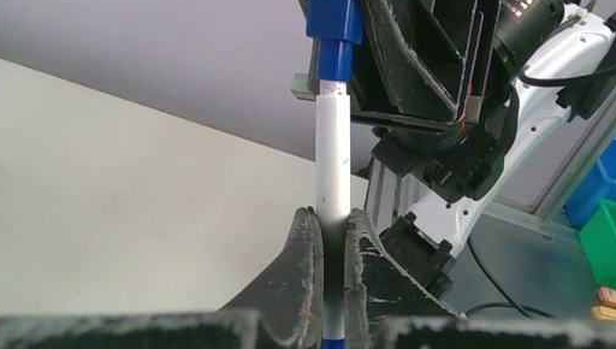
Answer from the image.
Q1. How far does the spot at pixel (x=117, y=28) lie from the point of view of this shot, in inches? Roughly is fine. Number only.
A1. 32

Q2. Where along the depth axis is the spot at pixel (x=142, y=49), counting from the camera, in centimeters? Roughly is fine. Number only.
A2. 83

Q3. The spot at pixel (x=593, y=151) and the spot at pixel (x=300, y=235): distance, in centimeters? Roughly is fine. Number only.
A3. 77

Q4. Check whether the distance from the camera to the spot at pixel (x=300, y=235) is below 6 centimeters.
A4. No.

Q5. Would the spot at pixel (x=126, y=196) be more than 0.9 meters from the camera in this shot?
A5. No.

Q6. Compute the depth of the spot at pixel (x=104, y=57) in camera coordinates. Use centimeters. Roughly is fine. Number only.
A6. 85

